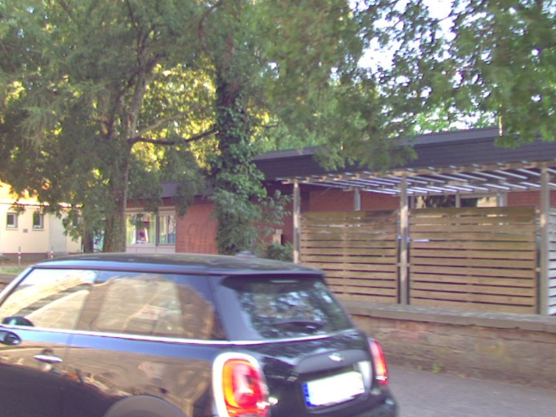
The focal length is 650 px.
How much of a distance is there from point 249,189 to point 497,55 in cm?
829

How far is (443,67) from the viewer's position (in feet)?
22.3

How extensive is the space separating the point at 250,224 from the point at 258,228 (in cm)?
22

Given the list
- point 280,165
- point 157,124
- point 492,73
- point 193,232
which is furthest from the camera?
point 193,232

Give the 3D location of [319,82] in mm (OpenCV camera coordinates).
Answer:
(486, -1463, 7904)

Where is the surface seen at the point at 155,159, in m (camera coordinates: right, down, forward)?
(-4.79, -1.86, 25.00)

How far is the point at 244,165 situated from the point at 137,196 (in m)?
9.10

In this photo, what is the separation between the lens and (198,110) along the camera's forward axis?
20881 mm

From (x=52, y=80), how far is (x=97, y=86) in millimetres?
1173

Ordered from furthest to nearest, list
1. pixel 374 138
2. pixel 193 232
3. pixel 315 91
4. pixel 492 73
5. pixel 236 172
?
pixel 193 232 > pixel 236 172 > pixel 374 138 > pixel 315 91 > pixel 492 73

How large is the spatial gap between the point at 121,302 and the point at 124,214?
12.9m

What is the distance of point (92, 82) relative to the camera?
11.1 meters

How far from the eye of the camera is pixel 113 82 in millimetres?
10676

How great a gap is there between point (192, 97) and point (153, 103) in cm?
144

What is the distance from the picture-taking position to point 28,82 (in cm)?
1108

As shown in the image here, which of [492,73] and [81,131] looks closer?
[492,73]

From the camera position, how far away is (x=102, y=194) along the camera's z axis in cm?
1292

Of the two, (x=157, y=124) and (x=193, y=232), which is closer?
(x=157, y=124)

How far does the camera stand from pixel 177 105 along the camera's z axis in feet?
80.5

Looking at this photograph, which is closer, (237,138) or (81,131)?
(81,131)

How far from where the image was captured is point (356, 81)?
902cm

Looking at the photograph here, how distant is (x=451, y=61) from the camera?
711 cm

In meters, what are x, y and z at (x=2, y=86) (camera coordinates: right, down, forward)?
(-4.66, -2.00, 10.64)
